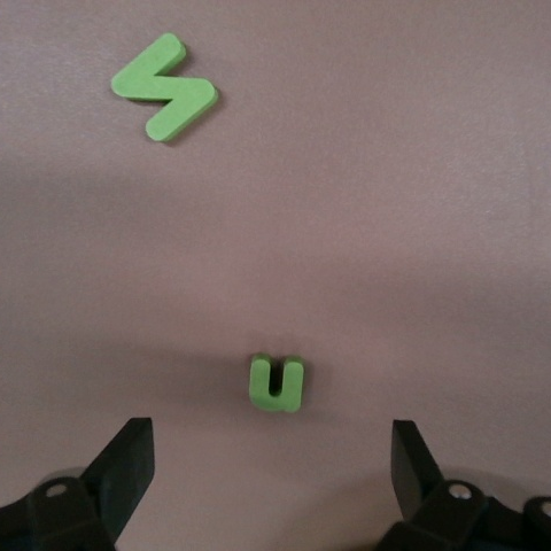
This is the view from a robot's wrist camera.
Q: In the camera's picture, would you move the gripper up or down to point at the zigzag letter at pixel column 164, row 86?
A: The answer is up.
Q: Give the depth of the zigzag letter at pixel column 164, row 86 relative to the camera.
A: Around 170 mm.
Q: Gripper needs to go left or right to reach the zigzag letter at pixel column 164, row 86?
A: I'd say left.
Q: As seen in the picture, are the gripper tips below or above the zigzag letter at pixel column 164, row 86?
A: In the picture, the gripper tips are below the zigzag letter at pixel column 164, row 86.
